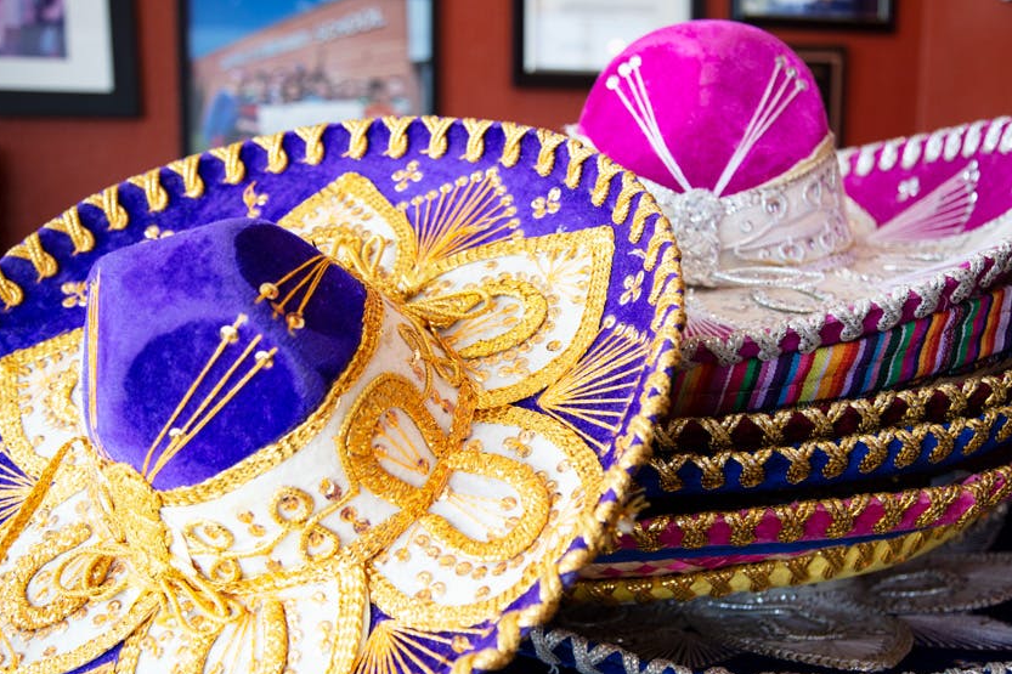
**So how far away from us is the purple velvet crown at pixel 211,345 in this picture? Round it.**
63 centimeters.

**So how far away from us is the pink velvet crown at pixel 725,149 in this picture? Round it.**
87 centimeters.

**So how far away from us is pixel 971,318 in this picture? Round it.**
79 centimeters.

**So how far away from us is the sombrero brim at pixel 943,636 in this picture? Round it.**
87 centimeters.

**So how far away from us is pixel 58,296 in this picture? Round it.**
80 centimeters.

